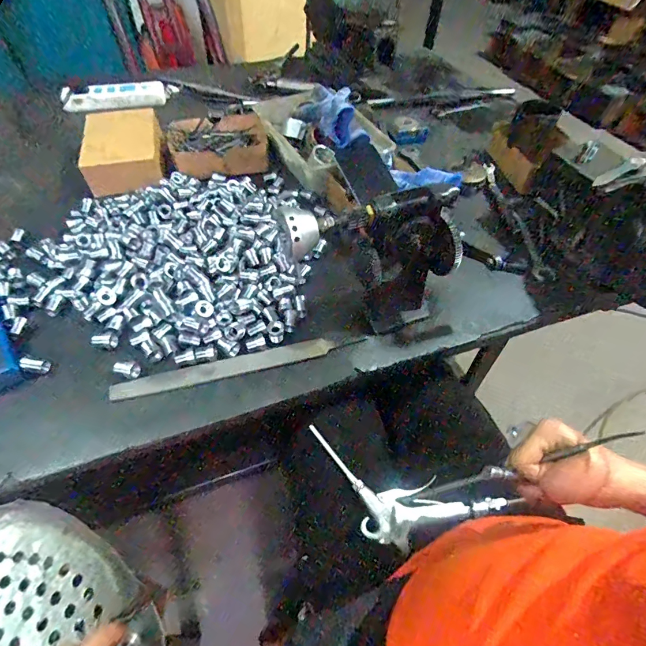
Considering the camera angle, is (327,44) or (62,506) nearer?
(62,506)

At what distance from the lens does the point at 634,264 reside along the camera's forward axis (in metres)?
0.525

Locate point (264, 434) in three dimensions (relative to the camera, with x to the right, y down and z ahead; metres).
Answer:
(-0.068, 0.129, 0.463)

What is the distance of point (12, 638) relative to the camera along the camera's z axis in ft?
1.193

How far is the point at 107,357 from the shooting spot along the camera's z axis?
468 millimetres

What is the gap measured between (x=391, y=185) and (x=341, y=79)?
0.690 meters

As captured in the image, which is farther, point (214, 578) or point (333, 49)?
point (333, 49)

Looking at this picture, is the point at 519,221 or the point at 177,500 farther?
the point at 519,221

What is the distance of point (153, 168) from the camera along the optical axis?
678 mm

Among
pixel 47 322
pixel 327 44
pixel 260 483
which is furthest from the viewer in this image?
pixel 327 44

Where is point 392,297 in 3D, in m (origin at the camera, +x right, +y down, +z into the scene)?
(0.091, -0.034, 0.524)

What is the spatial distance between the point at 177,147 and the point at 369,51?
60.4cm

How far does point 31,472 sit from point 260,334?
27.3 centimetres

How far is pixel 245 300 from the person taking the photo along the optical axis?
0.508 m

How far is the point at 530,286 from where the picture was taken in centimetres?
60.5

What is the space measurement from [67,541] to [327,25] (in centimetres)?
117.1

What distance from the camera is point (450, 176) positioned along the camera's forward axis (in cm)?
62.4

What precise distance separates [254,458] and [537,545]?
28.3cm

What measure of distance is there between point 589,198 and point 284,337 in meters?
0.468

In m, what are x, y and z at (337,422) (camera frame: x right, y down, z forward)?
(0.018, 0.120, 0.480)

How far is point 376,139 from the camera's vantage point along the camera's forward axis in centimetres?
69.4

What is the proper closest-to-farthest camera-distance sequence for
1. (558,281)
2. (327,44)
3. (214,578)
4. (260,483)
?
(214,578) → (260,483) → (558,281) → (327,44)

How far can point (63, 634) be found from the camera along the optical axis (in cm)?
35.7
